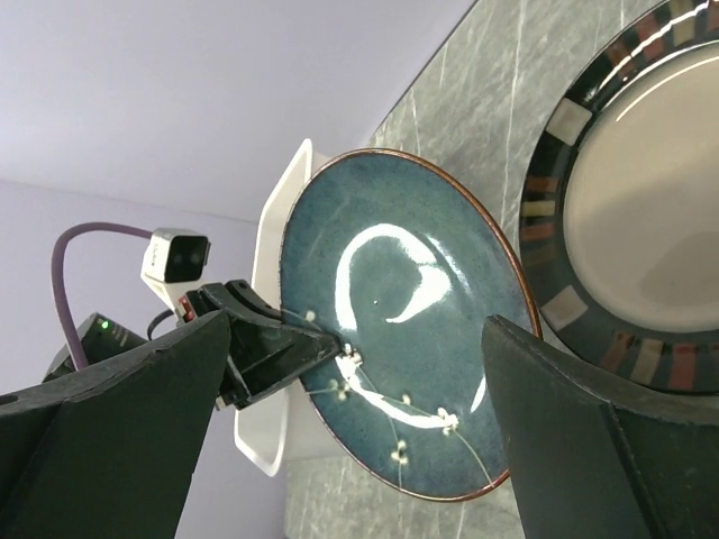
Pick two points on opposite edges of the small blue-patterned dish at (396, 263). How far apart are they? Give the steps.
Physical size ≈ 19.8 cm
Edges: (367, 150), (460, 499)
Apparent size = √((460 − 367)² + (499 − 150)²) = 361 px
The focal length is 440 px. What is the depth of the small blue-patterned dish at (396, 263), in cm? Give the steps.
Distance = focal length × physical size ÷ apparent size = 440 × 19.8 ÷ 361 = 24.1 cm
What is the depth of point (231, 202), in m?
1.03
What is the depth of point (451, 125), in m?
0.54
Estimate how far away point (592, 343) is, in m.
0.27
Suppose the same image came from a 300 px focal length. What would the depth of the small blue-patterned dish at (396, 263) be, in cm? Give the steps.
Distance = focal length × physical size ÷ apparent size = 300 × 19.8 ÷ 361 = 16.5 cm
